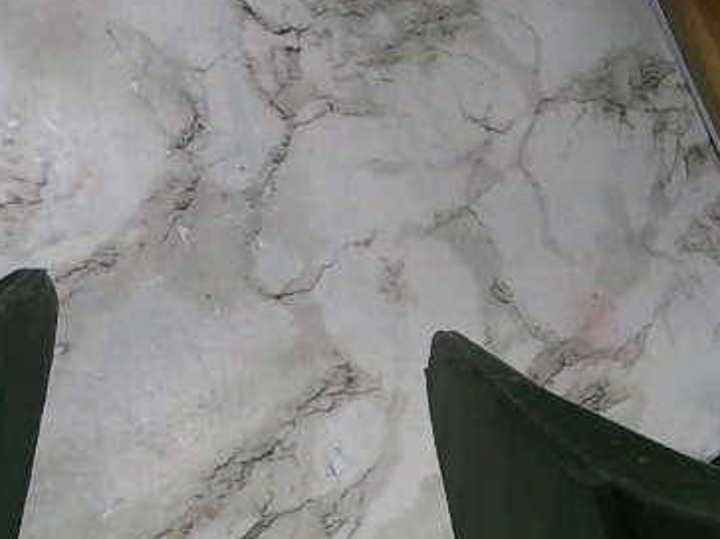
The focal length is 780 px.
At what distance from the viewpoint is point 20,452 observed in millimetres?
124

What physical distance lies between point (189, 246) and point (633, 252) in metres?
0.249

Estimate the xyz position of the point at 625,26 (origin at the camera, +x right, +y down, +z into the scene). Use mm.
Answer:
(136, -125, 414)

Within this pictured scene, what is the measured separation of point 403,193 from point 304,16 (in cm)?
7.4

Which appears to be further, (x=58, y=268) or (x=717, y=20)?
(x=717, y=20)

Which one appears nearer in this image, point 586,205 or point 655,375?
point 586,205

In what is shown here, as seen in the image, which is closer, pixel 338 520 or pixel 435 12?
pixel 338 520

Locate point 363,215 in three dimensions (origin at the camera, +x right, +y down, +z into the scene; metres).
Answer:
(0.001, -0.020, 0.281)

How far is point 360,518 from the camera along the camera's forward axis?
268 mm

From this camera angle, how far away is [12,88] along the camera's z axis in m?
0.199

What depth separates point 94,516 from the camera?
20.5cm

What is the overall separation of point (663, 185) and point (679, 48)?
0.083 m

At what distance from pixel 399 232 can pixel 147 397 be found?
117 millimetres

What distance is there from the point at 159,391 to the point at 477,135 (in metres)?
0.174

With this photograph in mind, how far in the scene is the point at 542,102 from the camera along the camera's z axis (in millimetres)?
359

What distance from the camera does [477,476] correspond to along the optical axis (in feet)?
0.393

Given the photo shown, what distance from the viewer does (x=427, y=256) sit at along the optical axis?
0.301 m

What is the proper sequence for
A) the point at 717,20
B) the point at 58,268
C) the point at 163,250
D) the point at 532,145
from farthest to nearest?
1. the point at 717,20
2. the point at 532,145
3. the point at 163,250
4. the point at 58,268

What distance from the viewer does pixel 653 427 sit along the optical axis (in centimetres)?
39.7

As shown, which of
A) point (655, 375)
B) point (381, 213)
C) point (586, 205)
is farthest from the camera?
point (655, 375)

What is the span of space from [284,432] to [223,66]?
120 mm

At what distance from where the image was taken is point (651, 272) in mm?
409

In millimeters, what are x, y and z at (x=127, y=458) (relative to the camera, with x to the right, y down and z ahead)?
(-65, 53, 213)
